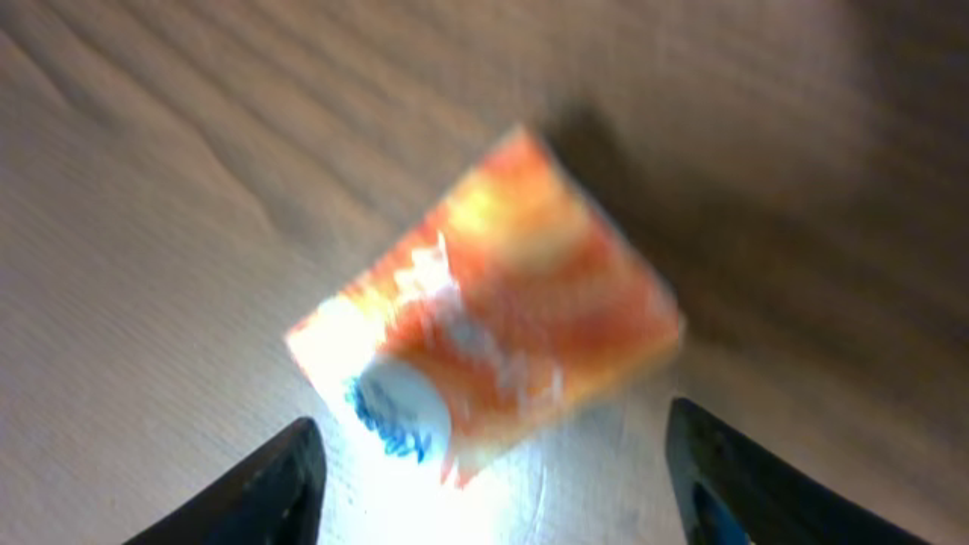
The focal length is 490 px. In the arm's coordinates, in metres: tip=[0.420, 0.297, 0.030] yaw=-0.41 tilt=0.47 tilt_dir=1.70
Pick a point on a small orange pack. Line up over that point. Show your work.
Small orange pack: at (485, 324)
Spot straight below the gripper: (487, 439)
Error right in the picture ~ 0.000 m
Error up in the picture ~ 0.024 m
Picture right, in the arm's axes = (cos(yaw), sin(yaw)) = (cos(-0.41), sin(-0.41)) = (0.917, -0.399)
Picture up, in the arm's axes = (-sin(yaw), cos(yaw)) = (0.399, 0.917)
Move = error right * picture right + error up * picture up = 0.000 * (0.917, -0.399) + 0.024 * (0.399, 0.917) = (0.010, 0.022) m
Goal = tip + move = (0.420, 0.297) + (0.010, 0.022) = (0.430, 0.319) m
Distance to move = sqrt(0.010**2 + 0.022**2) = 0.024 m
Lined up already (within 0.02 m)? 0.024 >= 0.02, so no
